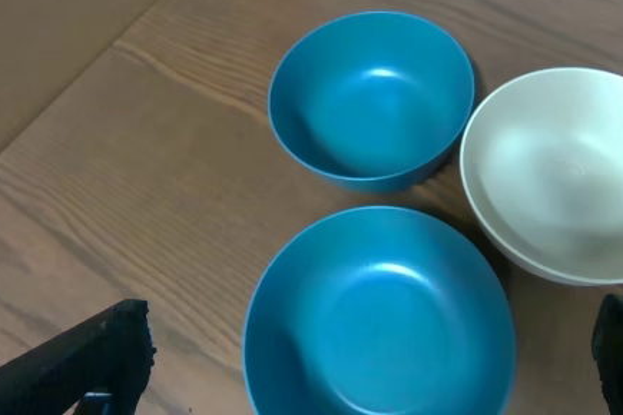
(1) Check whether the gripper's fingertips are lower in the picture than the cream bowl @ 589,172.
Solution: Yes.
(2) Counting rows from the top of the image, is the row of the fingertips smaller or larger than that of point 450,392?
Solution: The row number is smaller for the fingertips.
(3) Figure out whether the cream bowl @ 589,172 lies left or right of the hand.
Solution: Confirmed: right.
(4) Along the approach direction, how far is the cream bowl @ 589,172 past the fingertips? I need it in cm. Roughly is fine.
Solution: That'd be 27 centimetres.
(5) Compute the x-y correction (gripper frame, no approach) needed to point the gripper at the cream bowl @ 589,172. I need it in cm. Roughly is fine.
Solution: Move the gripper 19 centimetres right and 11 centimetres down.
